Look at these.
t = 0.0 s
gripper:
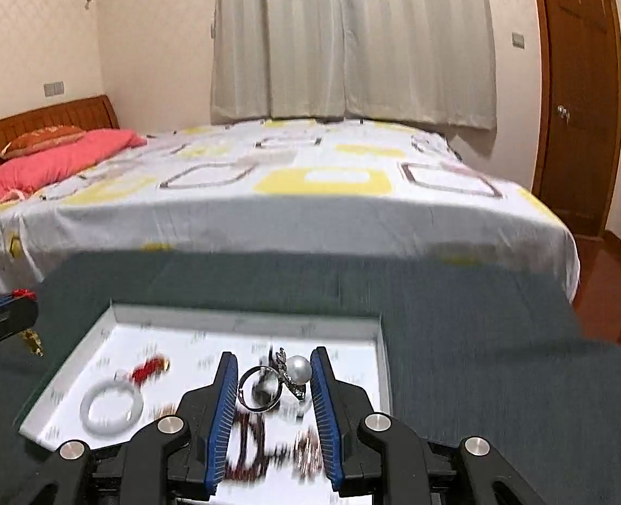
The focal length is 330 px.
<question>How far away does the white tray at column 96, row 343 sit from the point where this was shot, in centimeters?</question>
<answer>32.5 cm</answer>
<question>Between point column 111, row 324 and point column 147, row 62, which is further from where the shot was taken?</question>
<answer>Point column 147, row 62</answer>
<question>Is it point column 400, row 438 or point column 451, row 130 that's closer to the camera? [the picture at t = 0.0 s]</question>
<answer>Point column 400, row 438</answer>
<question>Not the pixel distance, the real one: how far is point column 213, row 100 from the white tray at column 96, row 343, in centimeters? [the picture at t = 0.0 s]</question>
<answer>185.5 cm</answer>
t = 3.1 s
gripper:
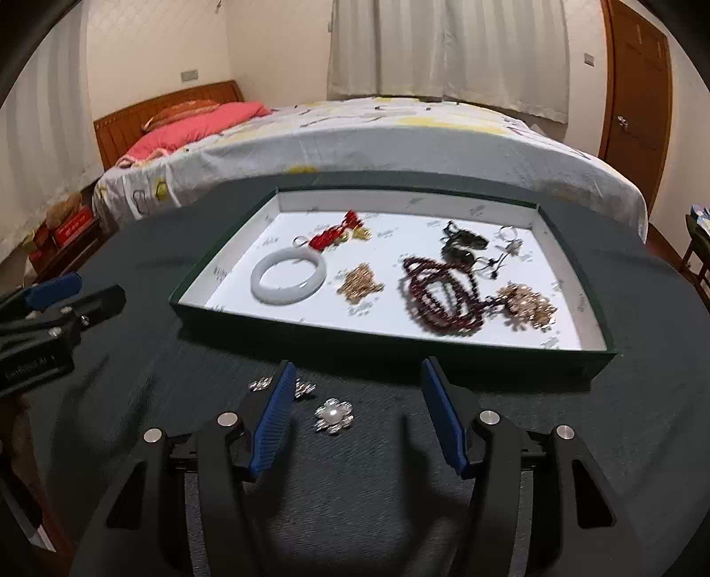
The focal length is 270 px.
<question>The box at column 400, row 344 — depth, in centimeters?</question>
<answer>14.2 cm</answer>
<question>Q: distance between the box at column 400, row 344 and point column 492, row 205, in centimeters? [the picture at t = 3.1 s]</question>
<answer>22.6 cm</answer>
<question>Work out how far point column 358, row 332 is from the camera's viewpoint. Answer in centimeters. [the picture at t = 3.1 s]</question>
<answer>14.3 cm</answer>
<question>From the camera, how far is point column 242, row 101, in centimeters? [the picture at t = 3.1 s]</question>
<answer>165.3 cm</answer>
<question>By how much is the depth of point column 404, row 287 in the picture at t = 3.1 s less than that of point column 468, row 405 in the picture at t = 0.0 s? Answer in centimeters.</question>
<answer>4.3 cm</answer>
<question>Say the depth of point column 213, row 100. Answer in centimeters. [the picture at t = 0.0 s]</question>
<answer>182.4 cm</answer>
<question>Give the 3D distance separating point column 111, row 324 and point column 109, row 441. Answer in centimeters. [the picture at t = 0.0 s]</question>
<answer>17.4 cm</answer>
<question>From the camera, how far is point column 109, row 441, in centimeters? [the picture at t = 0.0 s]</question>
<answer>21.9 cm</answer>
